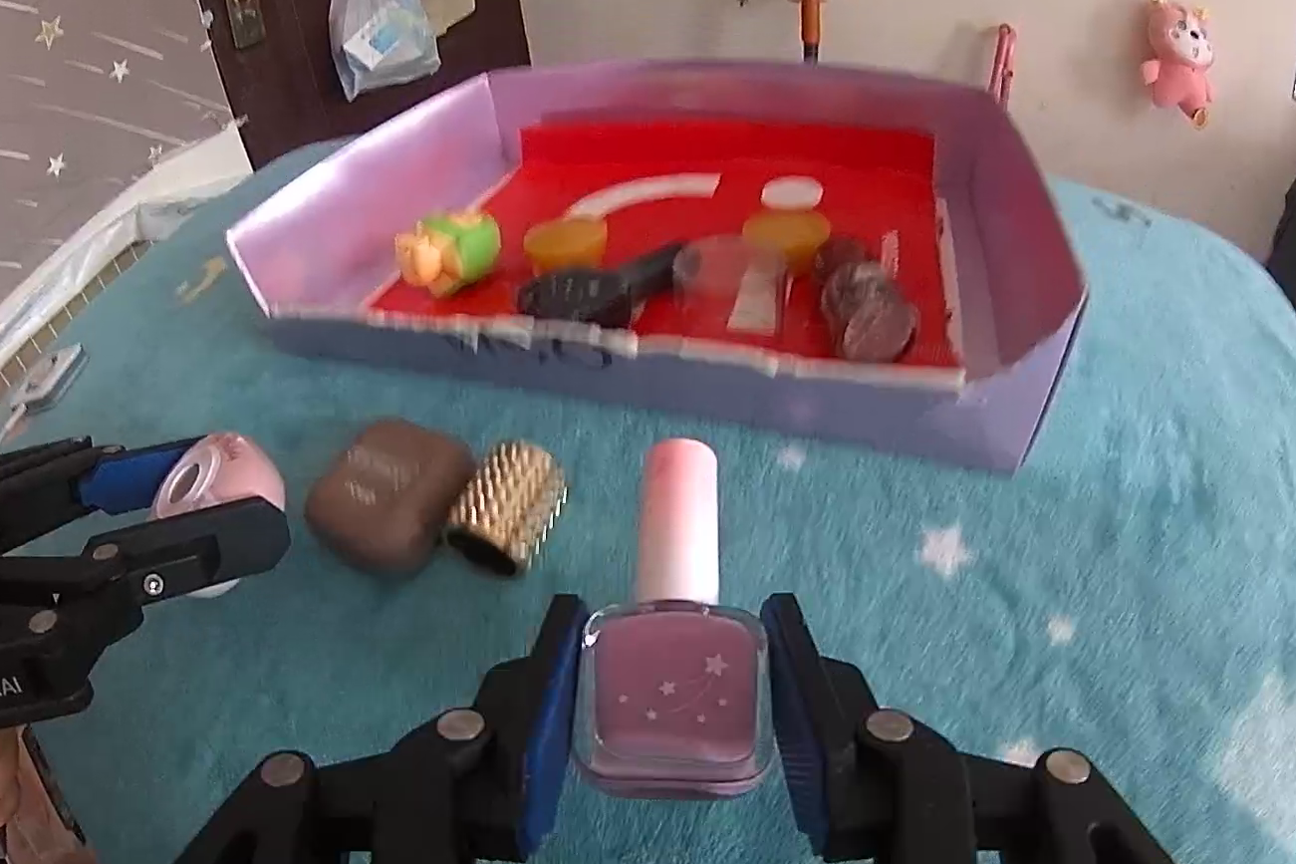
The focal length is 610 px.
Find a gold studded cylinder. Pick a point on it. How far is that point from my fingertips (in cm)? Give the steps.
Where the fingertips would meet: pixel (675, 624), depth ≈ 12.9 cm
Gold studded cylinder: pixel (511, 507), depth ≈ 15.1 cm
Ahead = object depth - fingertip depth = 15.1 - 12.9 = 2.2 cm
Right of the fingertips ≈ -4.1 cm
Down from the fingertips ≈ -2.3 cm
Straight-line distance = sqrt(ahead^2 + right^2 + down^2) = sqrt(2.2^2 + (-4.1)^2 + (-2.3)^2) = 5.2 cm
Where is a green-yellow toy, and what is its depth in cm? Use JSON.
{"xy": [450, 253], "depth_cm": 23.7}
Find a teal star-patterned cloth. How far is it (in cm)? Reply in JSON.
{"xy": [1119, 614], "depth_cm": 13.1}
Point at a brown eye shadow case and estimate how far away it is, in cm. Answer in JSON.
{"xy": [387, 503], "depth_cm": 16.0}
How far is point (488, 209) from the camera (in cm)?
32.2
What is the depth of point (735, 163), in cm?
32.0
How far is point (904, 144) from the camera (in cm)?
28.6
